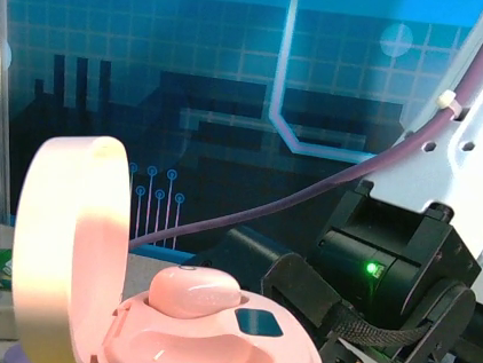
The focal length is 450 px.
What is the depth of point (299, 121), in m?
0.70
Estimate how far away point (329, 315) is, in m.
0.20
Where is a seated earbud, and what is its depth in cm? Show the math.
Pixel: (195, 290)
Endpoints: (148, 293), (240, 293)
Size in the image = 240 - 148 = 92 px
True size ≈ 1.9 cm
Distance = focal length × true size / size in the image = 450 × 1.9 / 92 = 9.3 cm
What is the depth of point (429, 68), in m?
0.63
